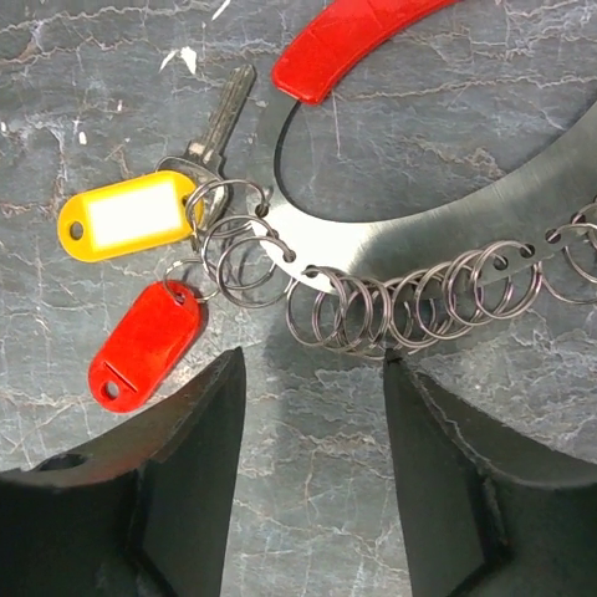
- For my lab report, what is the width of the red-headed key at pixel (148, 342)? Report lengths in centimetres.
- Around 2.2 centimetres across.
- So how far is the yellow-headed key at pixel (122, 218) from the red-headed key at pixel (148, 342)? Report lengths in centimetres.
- 3.9 centimetres
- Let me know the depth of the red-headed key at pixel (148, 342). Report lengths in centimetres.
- Close to 16.9 centimetres.
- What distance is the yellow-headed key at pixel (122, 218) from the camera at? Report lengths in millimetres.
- Somewhere near 166 millimetres.
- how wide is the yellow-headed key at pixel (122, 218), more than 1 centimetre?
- Yes
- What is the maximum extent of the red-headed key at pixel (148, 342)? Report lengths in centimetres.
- About 4.9 centimetres.
